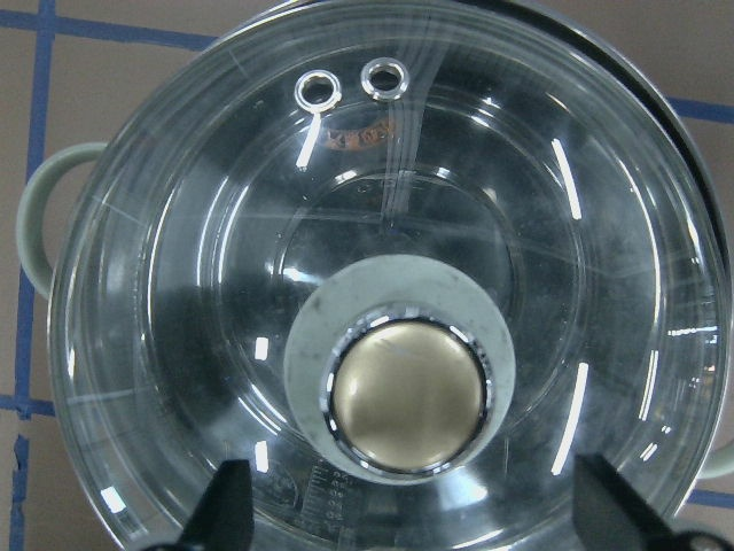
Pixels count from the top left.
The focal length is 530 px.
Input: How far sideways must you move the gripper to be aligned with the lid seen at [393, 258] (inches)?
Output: left: 0.2 inches
